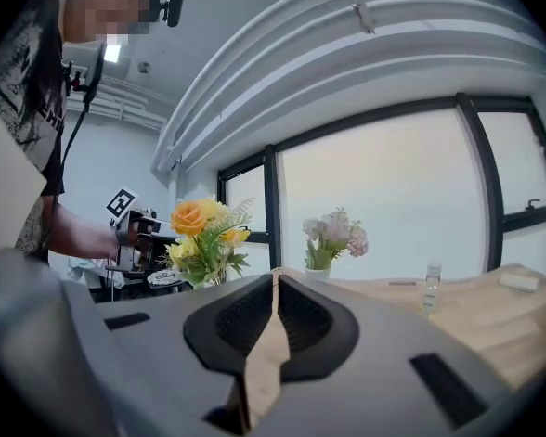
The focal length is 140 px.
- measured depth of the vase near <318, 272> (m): 0.252
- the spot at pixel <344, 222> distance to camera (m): 0.224
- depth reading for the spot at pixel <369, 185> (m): 0.757
